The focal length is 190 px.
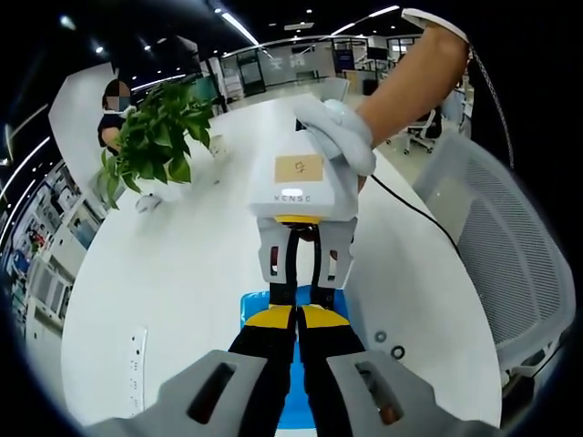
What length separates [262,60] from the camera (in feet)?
14.76

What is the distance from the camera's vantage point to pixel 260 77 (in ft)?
16.24

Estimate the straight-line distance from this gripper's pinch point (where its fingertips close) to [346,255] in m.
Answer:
0.07

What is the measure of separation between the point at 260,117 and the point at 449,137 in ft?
3.20

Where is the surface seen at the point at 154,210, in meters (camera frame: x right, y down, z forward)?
(-0.457, -0.029, 0.500)

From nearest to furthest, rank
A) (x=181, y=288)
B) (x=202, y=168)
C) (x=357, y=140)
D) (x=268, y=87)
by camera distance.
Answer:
(x=357, y=140)
(x=181, y=288)
(x=202, y=168)
(x=268, y=87)

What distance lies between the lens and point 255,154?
0.61 meters

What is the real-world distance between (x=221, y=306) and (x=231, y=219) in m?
0.19

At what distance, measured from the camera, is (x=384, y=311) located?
0.717 feet

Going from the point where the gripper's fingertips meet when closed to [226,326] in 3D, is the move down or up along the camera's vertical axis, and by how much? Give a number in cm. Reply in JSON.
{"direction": "down", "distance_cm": 9.8}

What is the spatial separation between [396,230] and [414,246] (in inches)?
1.75

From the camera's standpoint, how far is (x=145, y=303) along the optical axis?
27.2 centimetres

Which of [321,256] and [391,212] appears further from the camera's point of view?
[391,212]

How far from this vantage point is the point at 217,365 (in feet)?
0.15

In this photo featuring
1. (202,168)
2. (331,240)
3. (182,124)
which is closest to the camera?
(331,240)

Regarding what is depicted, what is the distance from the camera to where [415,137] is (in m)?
1.84

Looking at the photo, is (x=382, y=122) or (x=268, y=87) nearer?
(x=382, y=122)

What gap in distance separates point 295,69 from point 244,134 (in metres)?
5.95

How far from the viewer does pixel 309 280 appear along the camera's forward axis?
275 mm

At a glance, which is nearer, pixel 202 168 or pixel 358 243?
pixel 358 243

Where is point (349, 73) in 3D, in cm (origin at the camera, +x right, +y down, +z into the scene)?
(134.5, -369.5, 369.4)

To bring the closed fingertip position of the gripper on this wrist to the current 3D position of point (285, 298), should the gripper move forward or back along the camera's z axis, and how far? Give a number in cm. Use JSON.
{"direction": "forward", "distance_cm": 5.1}

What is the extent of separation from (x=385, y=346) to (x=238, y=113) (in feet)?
4.99

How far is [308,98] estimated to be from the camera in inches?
46.07

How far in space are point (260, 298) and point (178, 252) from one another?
255 millimetres

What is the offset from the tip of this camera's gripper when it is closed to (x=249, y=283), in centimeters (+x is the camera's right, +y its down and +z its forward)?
(-7.8, 4.3, 17.1)

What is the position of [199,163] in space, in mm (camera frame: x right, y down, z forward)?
(-376, -221, 666)
